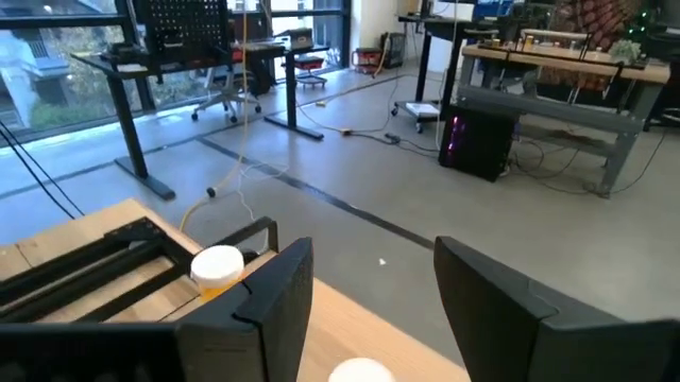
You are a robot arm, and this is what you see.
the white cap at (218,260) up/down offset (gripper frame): 4.3 cm down.
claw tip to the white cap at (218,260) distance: 10.9 cm.
